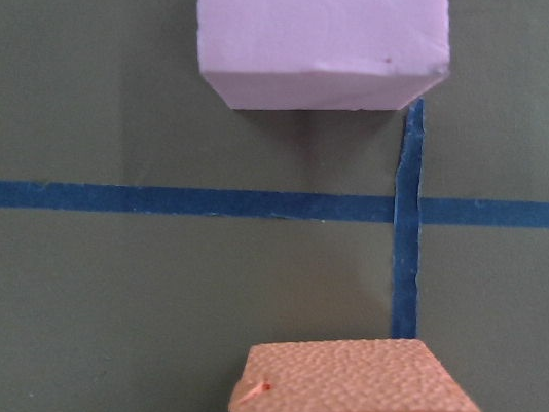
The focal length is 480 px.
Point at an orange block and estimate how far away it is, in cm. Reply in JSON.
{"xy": [355, 382], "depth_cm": 12.9}
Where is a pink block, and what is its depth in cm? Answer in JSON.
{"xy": [326, 13], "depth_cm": 11.8}
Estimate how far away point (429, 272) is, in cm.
17.8
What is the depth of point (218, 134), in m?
0.176
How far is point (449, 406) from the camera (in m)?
0.114
